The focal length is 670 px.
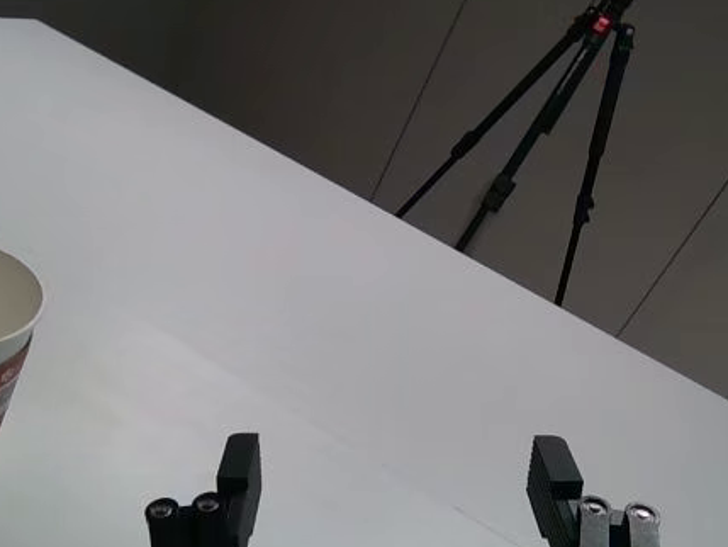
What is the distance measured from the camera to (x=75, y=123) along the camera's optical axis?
2.983ft

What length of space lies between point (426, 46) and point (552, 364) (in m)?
2.86

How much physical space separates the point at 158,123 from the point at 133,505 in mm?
740

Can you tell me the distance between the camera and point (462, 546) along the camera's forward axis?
1.627 feet

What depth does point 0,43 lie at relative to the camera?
1.08m

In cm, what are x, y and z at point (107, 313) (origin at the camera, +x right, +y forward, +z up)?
(-22.4, 57.9, -3.5)

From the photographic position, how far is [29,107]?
35.23 inches

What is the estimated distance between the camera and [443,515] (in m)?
0.51

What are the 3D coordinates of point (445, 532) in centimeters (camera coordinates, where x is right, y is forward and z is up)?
(6.1, 50.0, -19.5)

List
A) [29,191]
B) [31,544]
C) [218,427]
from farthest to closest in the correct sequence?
[29,191], [218,427], [31,544]

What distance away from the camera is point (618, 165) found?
134.33 inches

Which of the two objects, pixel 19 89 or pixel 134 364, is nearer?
pixel 134 364

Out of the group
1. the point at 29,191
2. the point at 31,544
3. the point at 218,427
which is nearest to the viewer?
the point at 31,544

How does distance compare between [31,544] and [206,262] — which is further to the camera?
[206,262]

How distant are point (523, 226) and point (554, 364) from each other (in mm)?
2851

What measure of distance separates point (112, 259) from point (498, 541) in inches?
17.28

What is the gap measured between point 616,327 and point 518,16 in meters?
1.85

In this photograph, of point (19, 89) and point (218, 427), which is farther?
point (19, 89)

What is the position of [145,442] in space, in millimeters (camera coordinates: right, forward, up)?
(-155, 468, -119)

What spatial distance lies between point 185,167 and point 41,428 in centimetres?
53.8

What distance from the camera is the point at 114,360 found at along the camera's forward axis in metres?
0.53

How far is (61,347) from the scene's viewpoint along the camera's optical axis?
521 millimetres

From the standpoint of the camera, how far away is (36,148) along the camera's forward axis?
79.7cm
